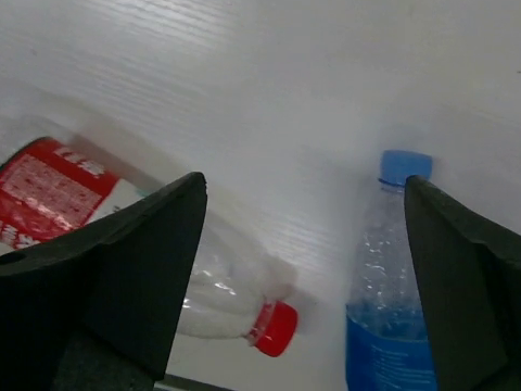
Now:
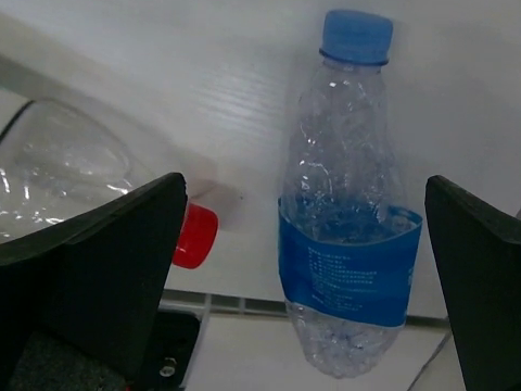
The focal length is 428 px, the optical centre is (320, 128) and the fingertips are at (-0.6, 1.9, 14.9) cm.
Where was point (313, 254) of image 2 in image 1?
[376, 352]
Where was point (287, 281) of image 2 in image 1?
[353, 386]
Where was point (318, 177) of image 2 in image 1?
[379, 278]
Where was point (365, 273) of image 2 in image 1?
[422, 371]
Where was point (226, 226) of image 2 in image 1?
[304, 329]
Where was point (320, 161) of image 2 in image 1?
[381, 264]
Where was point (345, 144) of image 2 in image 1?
[400, 251]
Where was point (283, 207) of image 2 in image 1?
[351, 311]
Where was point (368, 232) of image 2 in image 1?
[422, 333]
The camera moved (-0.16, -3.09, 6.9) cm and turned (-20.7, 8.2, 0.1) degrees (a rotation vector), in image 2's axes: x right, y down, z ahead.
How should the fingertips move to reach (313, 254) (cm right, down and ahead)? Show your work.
Same point in image 1: (376, 352)
Lens distortion: small
Without the rotation = (376, 352) rotated by (20.7, -8.2, -0.1) degrees = (311, 179)
Parallax in y = 179 - 254 = -75 px
Pixels from centre = 179 - 128 = 51 px
Depth = (focal length · move down - pixels from centre · move ahead) / parallax = (428 · (-3.09) - 51 · 6.9) / (-75) = (-1322.52 - 351.9) / (-75) = -1674.42 / (-75) = 22.3 cm
Right of the camera = (x - centre x) · depth / focal length = (313 - 320) · 22.3 / 428 = -0.4 cm
Down from the camera = (y - centre y) · depth / focal length = (254 - 128) · 22.3 / 428 = 6.6 cm
From the fingertips = (right, down, depth) - fingertips = (-0.4, 6.6, 22.3) - (-0.6, 1.9, 14.9) = (0.2, 4.7, 7.4) cm
Between the fingers? no
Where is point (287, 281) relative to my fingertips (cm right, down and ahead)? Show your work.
Same point in image 1: (353, 386)
Lens distortion: small
Without the rotation = (353, 386) rotated by (20.7, -8.2, -0.1) degrees = (291, 206)
Parallax in y = 206 - 281 = -75 px
Pixels from centre = 206 - 128 = 78 px
Depth = (focal length · move down - pixels from centre · move ahead) / parallax = (428 · (-3.09) - 78 · 6.9) / (-75) = (-1322.52 - 538.2) / (-75) = -1860.72 / (-75) = 24.8 cm
Right of the camera = (x - centre x) · depth / focal length = (287 - 320) · 24.8 / 428 = -1.9 cm
Down from the camera = (y - centre y) · depth / focal length = (281 - 128) · 24.8 / 428 = 8.9 cm
From the fingertips = (right, down, depth) - fingertips = (-1.9, 8.9, 24.8) - (-0.6, 1.9, 14.9) = (-1.3, 7.0, 9.9) cm
Between the fingers? no
